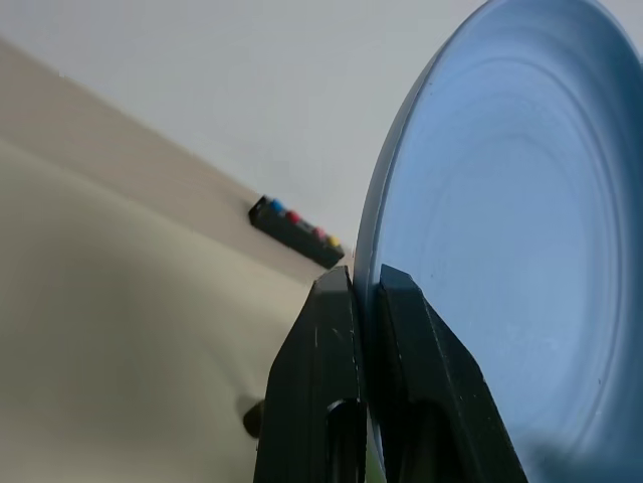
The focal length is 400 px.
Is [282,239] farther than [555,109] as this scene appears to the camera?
Yes

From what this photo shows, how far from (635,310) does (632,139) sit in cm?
8.2

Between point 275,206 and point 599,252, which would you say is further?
point 275,206

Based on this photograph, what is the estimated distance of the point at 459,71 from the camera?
0.12 metres

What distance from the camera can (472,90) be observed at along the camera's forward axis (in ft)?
0.43

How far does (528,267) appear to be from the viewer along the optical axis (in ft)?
0.51

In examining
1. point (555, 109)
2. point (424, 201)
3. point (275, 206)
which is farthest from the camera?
point (275, 206)

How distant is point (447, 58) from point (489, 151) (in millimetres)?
49

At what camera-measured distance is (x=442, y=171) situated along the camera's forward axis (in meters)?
0.13

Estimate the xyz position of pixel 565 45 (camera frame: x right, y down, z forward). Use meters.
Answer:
(0.093, -0.075, 0.149)

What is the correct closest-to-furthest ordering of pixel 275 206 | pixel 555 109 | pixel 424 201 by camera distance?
pixel 424 201
pixel 555 109
pixel 275 206

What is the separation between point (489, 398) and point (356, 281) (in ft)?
0.11

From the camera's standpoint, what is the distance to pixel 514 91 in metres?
0.14

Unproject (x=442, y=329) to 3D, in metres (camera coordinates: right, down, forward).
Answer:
(0.021, 0.015, 0.070)

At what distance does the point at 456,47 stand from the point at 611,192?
5.19 inches

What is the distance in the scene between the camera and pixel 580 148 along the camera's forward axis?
6.78 inches

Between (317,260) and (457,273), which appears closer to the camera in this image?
(457,273)

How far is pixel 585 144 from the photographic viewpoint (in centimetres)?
17.4

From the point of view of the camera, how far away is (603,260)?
18.8cm

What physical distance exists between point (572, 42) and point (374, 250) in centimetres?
13.4

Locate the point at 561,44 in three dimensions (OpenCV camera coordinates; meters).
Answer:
(0.091, -0.075, 0.147)

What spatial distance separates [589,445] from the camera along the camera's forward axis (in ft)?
0.55

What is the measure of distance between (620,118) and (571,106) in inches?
1.19
